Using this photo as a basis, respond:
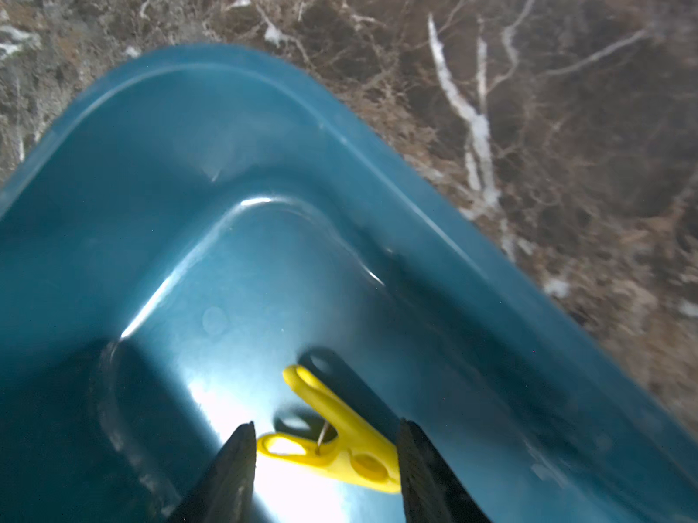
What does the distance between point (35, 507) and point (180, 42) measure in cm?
19.2

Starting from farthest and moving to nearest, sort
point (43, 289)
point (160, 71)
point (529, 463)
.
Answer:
point (529, 463), point (43, 289), point (160, 71)

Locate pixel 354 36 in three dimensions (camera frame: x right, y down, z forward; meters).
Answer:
(0.002, -0.092, 0.132)

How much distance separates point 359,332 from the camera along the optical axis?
121mm

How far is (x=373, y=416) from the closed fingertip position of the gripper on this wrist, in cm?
3.2

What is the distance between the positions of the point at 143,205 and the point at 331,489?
12.6 cm

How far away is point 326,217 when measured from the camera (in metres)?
0.124

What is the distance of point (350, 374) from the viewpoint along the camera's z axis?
0.395 feet

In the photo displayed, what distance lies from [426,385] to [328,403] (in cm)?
3.9

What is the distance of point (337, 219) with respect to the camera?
0.397ft

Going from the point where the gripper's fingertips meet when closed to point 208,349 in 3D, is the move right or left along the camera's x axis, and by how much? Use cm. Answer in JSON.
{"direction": "left", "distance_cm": 5.5}

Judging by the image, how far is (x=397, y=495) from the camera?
0.117m

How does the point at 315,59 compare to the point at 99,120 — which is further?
the point at 315,59

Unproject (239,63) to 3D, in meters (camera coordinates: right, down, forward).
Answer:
(-0.024, -0.040, 0.063)

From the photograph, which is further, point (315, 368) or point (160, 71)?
point (315, 368)

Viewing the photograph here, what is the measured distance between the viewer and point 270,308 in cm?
12.5

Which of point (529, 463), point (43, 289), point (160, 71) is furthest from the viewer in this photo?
point (529, 463)

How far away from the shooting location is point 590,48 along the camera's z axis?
124 mm

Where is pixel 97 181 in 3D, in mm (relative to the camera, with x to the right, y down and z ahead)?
(-73, -22, 79)

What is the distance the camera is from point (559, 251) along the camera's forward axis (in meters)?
0.121

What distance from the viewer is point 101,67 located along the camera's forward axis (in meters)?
0.141

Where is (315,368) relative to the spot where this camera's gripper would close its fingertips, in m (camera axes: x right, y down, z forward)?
(-0.006, -0.011, 0.028)

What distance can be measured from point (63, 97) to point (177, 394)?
6.14 inches

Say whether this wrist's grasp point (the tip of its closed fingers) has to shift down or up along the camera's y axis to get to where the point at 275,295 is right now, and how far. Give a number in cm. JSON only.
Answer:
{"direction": "up", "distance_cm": 3.9}

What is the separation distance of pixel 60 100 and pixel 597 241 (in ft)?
0.841

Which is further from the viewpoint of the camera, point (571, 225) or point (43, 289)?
point (571, 225)

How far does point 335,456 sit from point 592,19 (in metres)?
0.185
